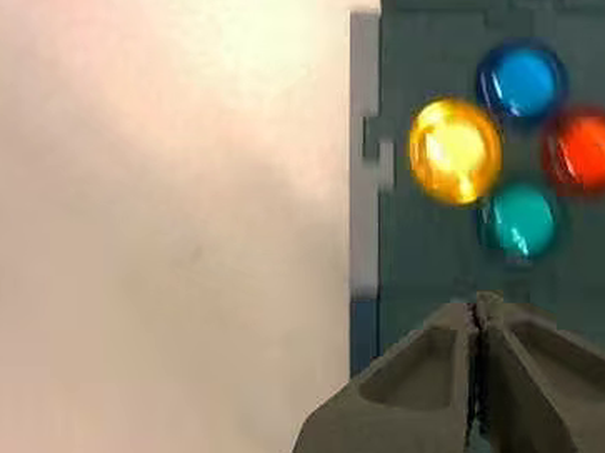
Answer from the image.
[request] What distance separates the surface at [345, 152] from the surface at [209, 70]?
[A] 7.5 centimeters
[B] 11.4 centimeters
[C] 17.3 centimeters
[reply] [A]
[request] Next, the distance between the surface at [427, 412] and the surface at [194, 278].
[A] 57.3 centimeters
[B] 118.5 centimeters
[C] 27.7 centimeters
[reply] [C]
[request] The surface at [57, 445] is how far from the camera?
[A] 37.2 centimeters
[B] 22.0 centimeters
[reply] [A]
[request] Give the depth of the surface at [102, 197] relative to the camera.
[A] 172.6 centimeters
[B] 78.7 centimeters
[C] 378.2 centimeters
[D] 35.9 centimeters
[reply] [D]
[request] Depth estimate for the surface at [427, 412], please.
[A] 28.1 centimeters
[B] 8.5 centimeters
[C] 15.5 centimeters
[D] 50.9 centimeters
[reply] [B]
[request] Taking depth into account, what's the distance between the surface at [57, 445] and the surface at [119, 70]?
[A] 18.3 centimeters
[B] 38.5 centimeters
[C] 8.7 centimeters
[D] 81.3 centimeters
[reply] [A]
